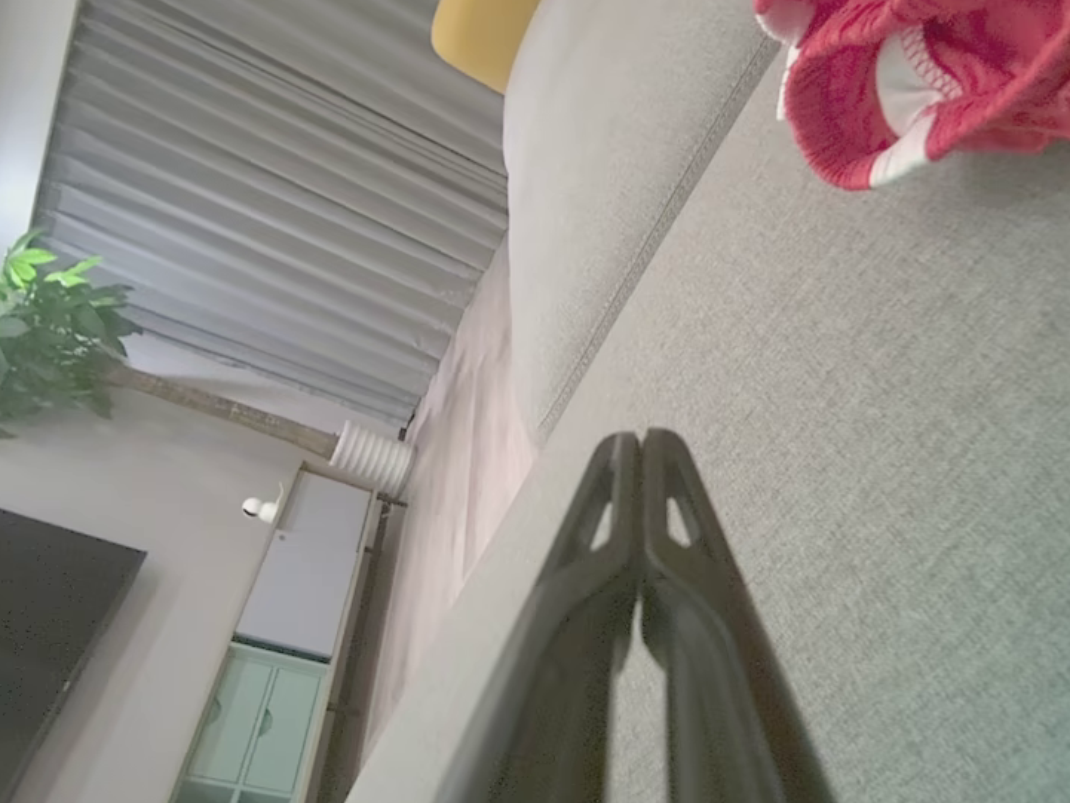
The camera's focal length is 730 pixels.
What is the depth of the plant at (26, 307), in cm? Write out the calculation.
True span ≈ 72.9 cm
Opposite edges: (13, 243), (49, 412)
Apparent span = √((49 − 13)² + (412 − 243)²) = 173 px
Distance from the camera = focal length × true span / apparent span = 730 × 72.9 / 173 = 307.6 cm
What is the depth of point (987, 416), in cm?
16.5
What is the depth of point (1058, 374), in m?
0.153
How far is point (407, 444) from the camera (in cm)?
402.2
